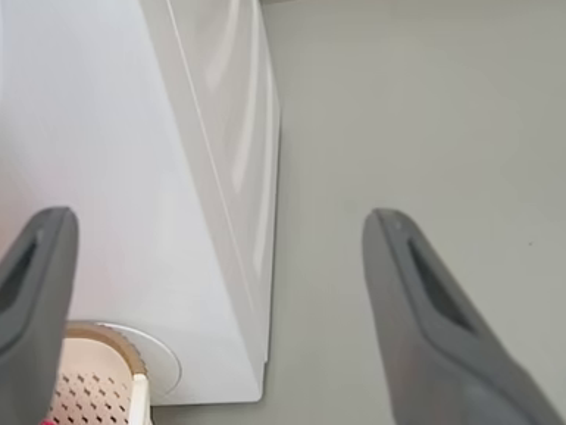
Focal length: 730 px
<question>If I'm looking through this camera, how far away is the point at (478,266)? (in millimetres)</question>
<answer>Approximately 730 mm.</answer>
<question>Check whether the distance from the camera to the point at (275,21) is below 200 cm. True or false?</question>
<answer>True.</answer>
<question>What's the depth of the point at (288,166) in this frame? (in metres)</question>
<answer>Approximately 0.898 m.</answer>
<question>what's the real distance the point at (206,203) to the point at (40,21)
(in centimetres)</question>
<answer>Approximately 16.6 cm.</answer>
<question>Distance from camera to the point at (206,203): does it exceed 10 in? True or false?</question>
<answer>True.</answer>
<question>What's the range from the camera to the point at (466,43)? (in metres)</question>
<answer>Approximately 1.054 m.</answer>
